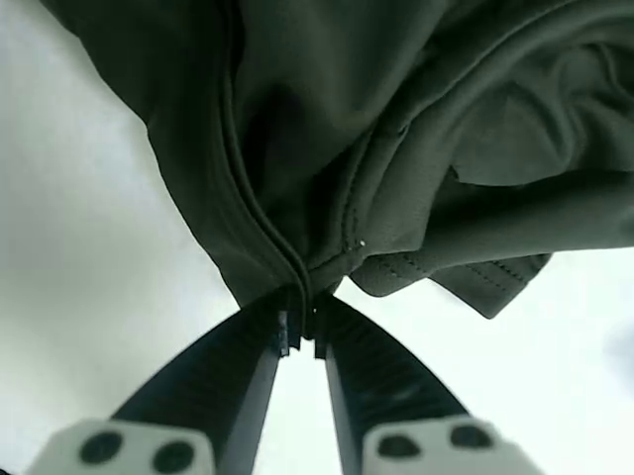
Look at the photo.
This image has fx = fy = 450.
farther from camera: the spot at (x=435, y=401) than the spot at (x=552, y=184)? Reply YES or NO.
NO
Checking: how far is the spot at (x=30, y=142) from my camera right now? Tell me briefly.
Estimated at 146 mm.
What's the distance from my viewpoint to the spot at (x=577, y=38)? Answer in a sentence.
I'd estimate 114 mm.
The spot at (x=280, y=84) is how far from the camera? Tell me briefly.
Looks like 111 mm.
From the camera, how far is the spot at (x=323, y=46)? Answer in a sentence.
The depth is 106 mm.
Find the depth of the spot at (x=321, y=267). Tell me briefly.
129 mm.
